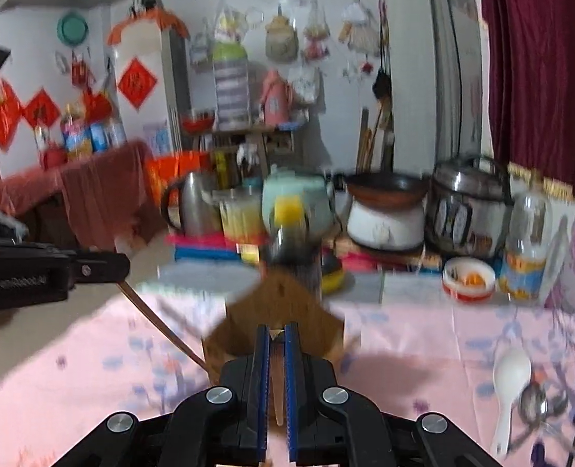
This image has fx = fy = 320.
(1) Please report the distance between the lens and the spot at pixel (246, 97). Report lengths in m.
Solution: Approximately 2.037 m.
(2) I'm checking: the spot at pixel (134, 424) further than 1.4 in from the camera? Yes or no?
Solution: Yes.
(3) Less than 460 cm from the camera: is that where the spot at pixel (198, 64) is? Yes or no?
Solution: Yes.
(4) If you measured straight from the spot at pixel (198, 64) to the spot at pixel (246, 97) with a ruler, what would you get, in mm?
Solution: Approximately 671 mm.
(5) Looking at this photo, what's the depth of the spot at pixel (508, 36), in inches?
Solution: Approximately 25.4 in.
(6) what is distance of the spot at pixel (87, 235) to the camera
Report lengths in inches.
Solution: Approximately 61.1 in.
